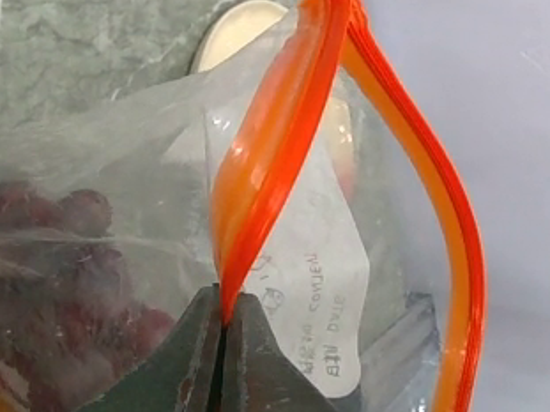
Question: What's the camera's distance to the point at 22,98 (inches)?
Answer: 14 in or so.

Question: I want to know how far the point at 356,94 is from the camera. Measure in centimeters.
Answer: Close to 67 cm.

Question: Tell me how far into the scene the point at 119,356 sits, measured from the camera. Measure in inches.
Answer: 9 in, roughly.

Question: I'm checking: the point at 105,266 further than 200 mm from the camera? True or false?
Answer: True.

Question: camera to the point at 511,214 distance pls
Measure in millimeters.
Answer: Roughly 703 mm.

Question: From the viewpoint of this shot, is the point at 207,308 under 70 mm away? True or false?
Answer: False.

